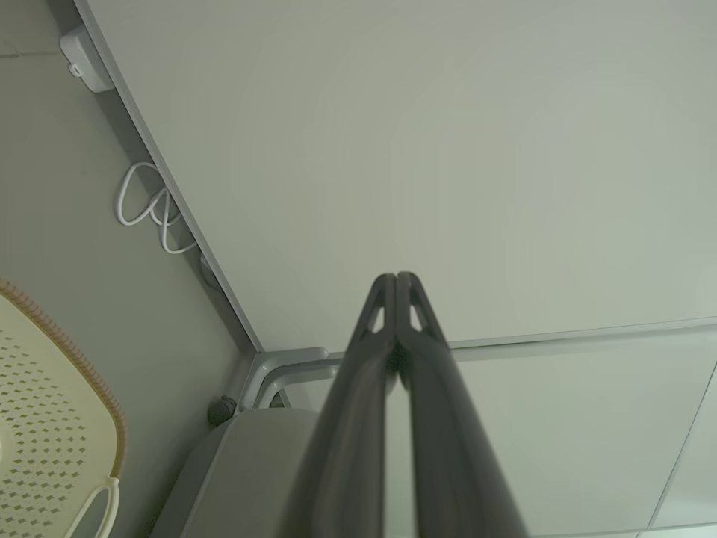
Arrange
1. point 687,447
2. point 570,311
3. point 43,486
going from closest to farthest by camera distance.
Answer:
point 43,486, point 570,311, point 687,447

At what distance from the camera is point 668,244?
650 mm

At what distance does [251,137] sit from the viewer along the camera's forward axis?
0.648 m

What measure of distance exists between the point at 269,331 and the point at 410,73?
25.45 inches

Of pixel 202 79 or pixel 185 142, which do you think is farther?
pixel 185 142

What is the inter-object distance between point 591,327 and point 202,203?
881mm

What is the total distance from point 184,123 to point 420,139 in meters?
0.404

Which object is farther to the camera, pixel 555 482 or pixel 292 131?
pixel 555 482

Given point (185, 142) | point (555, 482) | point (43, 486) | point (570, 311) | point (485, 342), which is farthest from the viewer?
point (555, 482)

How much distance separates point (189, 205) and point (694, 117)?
0.919m

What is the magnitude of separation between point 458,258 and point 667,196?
0.406 metres

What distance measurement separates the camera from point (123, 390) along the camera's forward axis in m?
0.648

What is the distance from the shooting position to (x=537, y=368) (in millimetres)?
869

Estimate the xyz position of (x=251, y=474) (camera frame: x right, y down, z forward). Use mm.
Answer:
(-185, 359, 669)

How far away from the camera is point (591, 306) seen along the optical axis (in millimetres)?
757

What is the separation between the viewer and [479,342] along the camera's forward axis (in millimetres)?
855

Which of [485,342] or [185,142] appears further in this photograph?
[485,342]

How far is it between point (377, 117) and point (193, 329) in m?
0.586

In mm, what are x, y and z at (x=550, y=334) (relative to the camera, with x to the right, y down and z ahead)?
(454, 155, 814)

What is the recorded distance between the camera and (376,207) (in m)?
0.693

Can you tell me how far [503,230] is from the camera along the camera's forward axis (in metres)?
0.685

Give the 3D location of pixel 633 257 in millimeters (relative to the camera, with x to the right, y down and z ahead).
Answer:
(564, -23, 676)

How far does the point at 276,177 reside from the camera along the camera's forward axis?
0.684 meters
